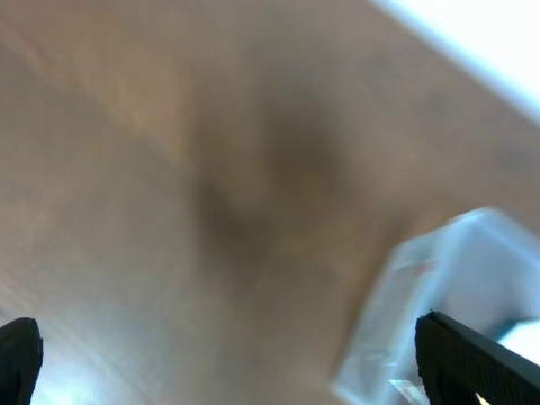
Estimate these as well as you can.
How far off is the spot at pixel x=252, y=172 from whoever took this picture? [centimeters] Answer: Roughly 37.9 cm.
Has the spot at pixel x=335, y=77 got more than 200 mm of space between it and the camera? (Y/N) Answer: Y
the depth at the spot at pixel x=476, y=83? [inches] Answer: That's 20.0 in.
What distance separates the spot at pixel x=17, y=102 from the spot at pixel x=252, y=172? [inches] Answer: About 9.4 in.
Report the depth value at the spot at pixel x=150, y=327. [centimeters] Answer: Maybe 31.1 cm.
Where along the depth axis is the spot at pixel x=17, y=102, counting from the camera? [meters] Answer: About 0.329 m from the camera.
